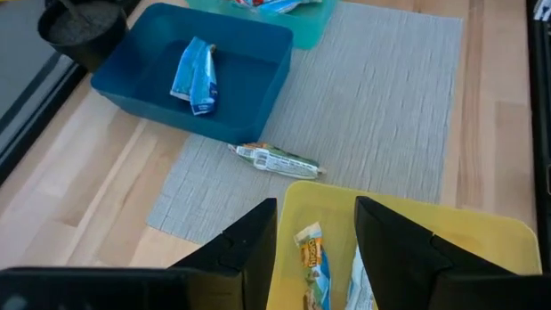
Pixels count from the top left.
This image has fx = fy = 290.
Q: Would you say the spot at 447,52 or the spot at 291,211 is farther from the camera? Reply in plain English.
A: Seen from the camera, of the spot at 447,52 and the spot at 291,211 the further one is the spot at 447,52.
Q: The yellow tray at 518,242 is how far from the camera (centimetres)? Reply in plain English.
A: From where the picture was taken, the yellow tray at 518,242 is about 29.1 cm away.
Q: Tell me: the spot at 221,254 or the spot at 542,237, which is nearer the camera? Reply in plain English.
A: Measured from the camera, the closer of the spot at 221,254 and the spot at 542,237 is the spot at 221,254.
